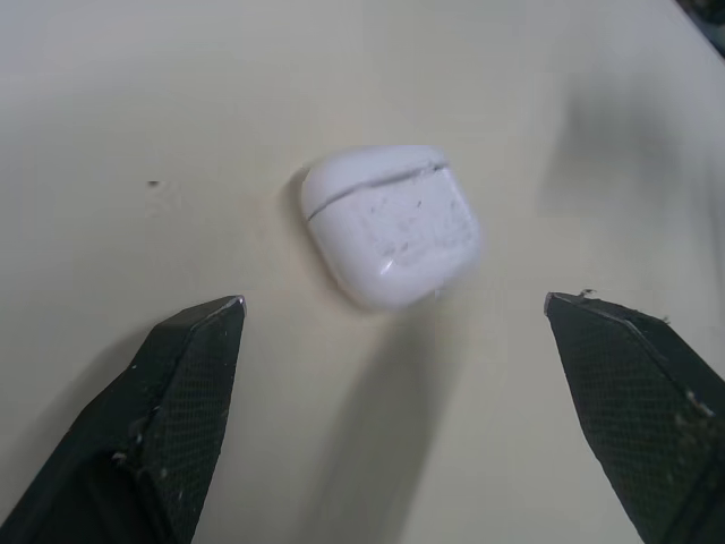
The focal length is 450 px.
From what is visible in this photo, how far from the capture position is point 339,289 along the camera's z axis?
0.119 metres

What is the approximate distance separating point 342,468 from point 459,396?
4.1 centimetres

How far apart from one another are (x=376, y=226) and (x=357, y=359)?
0.035m

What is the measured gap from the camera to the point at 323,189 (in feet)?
0.375

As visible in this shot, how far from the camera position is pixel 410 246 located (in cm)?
11.6

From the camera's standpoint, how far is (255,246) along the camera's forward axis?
0.111 metres

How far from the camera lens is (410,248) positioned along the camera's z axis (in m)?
0.116

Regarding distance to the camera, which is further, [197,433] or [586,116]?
[586,116]

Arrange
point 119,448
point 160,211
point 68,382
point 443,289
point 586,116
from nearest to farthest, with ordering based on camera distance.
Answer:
point 119,448 < point 68,382 < point 160,211 < point 443,289 < point 586,116

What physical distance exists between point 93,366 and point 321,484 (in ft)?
0.175

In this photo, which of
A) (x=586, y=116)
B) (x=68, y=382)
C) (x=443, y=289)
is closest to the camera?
(x=68, y=382)

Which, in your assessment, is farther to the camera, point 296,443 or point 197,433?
point 296,443

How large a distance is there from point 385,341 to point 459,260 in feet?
0.100

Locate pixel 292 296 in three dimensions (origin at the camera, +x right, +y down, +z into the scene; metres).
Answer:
(-0.017, 0.006, 0.112)

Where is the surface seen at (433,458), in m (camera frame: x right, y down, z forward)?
(0.018, 0.048, 0.116)

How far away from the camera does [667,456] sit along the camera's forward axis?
62mm

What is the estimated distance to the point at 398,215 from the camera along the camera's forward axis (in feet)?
0.384

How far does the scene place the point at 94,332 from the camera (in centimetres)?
8.7

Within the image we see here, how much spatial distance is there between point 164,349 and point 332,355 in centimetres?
5.0

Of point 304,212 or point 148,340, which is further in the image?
point 304,212

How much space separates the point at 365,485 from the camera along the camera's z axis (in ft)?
0.349

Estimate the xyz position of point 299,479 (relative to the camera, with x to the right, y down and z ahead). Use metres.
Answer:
(-0.014, 0.045, 0.098)

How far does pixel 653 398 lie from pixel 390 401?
0.065 m
